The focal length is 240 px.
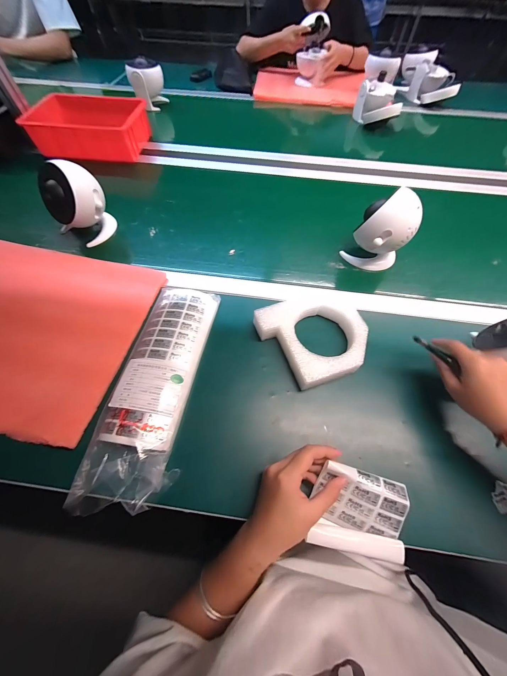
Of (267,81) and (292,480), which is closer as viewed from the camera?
(292,480)

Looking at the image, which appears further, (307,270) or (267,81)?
(267,81)

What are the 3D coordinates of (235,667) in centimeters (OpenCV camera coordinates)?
(-1.4, 25.9, 19.2)

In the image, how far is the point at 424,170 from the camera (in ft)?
2.29

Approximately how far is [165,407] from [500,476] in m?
0.47

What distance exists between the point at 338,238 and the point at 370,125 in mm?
632

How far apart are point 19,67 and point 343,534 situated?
2.14 meters

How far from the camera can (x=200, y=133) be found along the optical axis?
104.6 centimetres

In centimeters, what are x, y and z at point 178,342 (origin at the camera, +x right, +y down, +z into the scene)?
(-12.1, 0.8, 39.2)

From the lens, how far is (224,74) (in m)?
0.97

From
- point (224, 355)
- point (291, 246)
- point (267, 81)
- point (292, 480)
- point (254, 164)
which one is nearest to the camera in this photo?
point (292, 480)

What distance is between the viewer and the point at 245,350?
426 millimetres

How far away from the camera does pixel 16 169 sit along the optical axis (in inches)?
32.63

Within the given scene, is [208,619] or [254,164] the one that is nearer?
[208,619]

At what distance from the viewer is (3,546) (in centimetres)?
91.0

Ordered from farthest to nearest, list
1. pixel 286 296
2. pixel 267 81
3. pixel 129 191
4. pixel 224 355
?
pixel 267 81 → pixel 129 191 → pixel 286 296 → pixel 224 355

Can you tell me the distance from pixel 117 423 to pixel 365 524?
1.107 feet

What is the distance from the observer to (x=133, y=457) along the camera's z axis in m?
0.31

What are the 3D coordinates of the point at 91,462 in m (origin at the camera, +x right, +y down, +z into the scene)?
(-0.217, 0.166, 0.327)

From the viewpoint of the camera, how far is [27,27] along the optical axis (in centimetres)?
110.0

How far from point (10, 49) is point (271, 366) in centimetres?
181.6

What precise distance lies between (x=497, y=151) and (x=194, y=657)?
1.55 meters

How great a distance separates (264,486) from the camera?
28.5 centimetres
